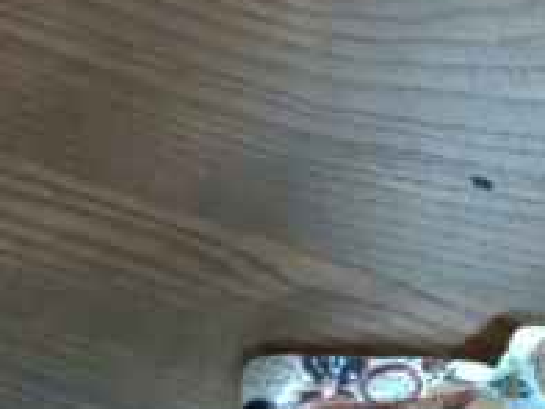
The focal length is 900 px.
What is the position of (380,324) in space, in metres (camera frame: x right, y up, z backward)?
(0.041, -0.045, -0.333)

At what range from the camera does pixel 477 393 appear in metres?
0.31

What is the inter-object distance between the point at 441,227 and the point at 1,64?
16.6 centimetres

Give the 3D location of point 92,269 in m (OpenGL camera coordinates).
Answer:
(-0.064, -0.024, -0.334)

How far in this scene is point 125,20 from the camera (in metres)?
0.33

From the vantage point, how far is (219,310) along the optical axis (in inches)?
13.15

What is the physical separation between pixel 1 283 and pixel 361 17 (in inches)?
6.32

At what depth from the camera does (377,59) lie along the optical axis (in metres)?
0.33

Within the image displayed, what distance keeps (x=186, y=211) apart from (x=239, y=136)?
3.3 cm

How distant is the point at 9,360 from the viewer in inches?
13.28

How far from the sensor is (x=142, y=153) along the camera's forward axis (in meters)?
0.33

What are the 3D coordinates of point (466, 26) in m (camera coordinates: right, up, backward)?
(0.071, 0.065, -0.324)

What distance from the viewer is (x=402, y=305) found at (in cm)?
33.2

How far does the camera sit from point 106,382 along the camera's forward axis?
337mm

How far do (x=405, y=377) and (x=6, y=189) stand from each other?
6.13 inches

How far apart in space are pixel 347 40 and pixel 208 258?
94 millimetres

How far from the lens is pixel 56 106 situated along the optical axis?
32.9 cm

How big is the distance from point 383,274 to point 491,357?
5.3cm
